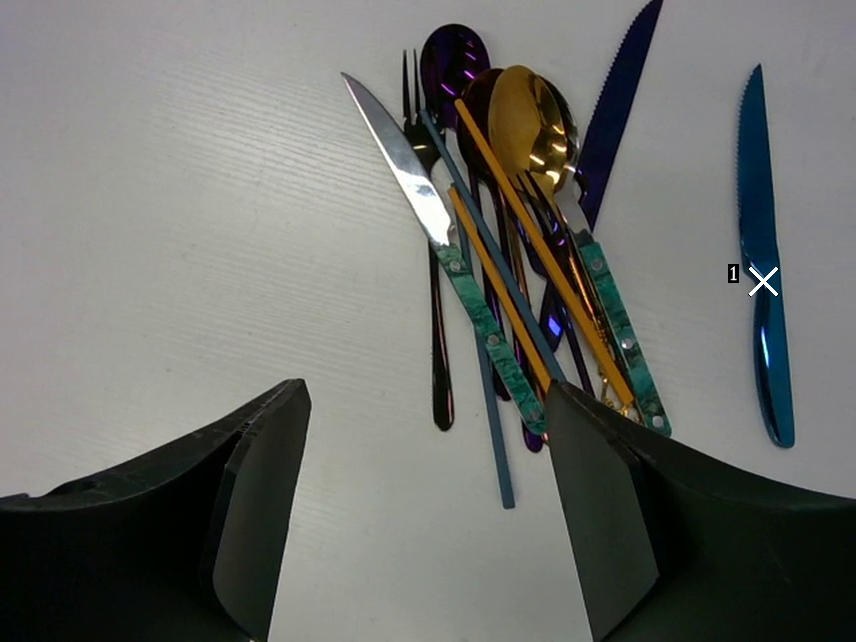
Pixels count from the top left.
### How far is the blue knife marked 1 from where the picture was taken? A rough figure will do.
~0.29 meters

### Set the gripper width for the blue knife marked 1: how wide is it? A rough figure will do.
~0.02 meters

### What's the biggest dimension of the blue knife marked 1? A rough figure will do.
~0.20 meters

